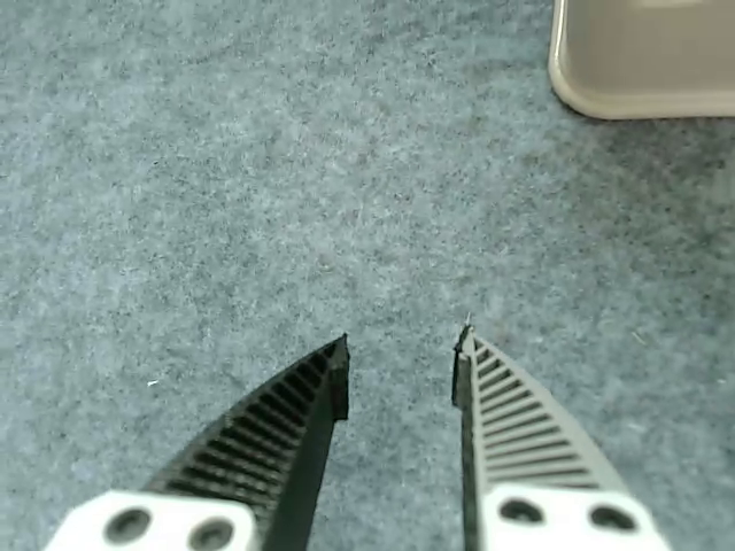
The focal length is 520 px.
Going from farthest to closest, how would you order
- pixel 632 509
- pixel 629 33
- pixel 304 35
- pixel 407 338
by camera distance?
pixel 304 35 > pixel 407 338 > pixel 629 33 > pixel 632 509

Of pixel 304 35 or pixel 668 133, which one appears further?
pixel 304 35

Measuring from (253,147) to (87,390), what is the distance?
0.100 meters

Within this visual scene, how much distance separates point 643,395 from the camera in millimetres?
127

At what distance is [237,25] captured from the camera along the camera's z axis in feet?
0.630

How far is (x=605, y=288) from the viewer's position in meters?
0.135

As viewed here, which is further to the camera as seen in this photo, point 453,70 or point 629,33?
point 453,70

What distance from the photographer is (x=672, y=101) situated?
0.445 ft

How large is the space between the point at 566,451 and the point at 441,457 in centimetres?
5.6

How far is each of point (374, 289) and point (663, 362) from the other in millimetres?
77

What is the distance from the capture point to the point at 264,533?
2.89 inches

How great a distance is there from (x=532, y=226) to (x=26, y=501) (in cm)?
18.7

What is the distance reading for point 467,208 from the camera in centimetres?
15.1

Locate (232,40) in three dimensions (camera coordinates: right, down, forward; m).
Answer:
(-0.049, -0.086, 0.191)

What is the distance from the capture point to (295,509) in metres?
0.089

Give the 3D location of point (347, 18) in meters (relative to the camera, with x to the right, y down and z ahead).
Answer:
(-0.007, -0.088, 0.178)

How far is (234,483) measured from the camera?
0.082 metres

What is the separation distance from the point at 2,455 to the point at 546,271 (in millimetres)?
193

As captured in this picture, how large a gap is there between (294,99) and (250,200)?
38 mm

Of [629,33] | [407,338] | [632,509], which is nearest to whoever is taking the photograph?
[632,509]

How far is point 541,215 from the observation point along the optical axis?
0.472 feet

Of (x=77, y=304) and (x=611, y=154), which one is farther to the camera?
(x=77, y=304)

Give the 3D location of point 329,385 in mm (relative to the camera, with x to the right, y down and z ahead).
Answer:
(-8, 24, 114)
